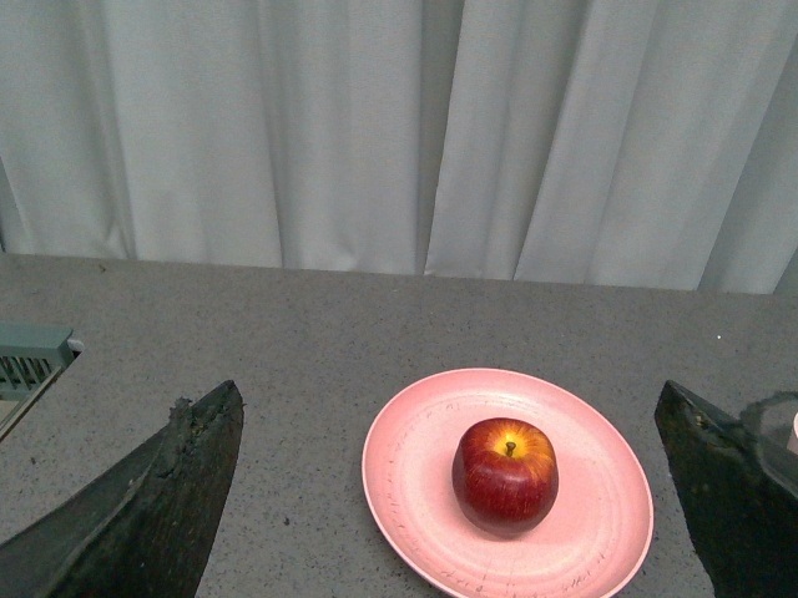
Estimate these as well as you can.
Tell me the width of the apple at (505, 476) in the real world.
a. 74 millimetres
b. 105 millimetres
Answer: a.
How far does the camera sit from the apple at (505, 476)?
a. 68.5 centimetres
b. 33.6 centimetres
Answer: b.
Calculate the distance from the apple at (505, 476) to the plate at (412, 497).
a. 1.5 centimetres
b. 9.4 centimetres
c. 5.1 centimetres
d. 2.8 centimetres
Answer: b.
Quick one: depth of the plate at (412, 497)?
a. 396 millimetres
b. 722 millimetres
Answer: a.
